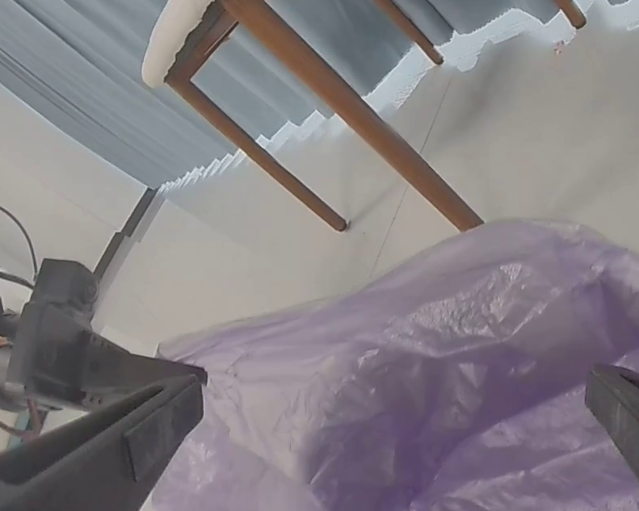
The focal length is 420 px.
Prompt: Which of the surface at (x=577, y=180) and the surface at (x=236, y=285) is at the greater distance from the camera?
Response: surface at (x=236, y=285)

Prompt: Give the depth of the surface at (x=191, y=168) relative to the camera. I need it in centimetres. Just the number.
Response: 236.0

Prompt: How much distance lies between the surface at (x=576, y=146) and the surface at (x=191, y=168), point to point (centimetres)? Just the number.
Response: 221.7

Prompt: Measure how much further back the surface at (x=78, y=157) is relative to the surface at (x=401, y=215). I need it in centimetres. Just the number.
Response: 260.9

Prompt: Judging by depth only, is the surface at (x=576, y=146) nearer to the viewer than the surface at (x=124, y=106)?
Response: Yes.

